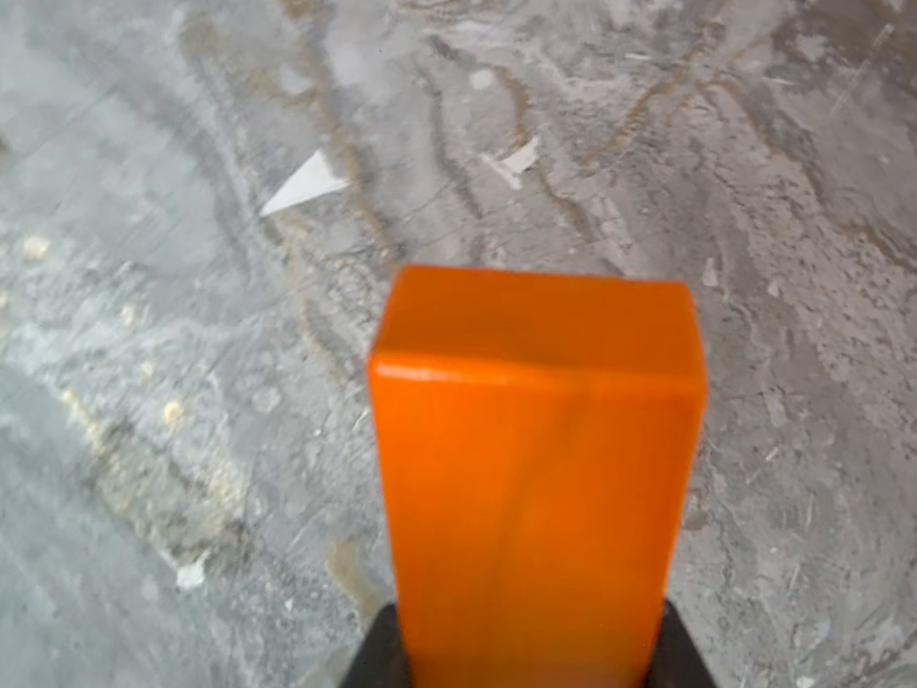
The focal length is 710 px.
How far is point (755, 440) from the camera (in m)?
0.201
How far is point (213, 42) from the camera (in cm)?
15.2
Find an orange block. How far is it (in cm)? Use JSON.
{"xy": [537, 379], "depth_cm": 6.1}
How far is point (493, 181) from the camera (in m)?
0.171
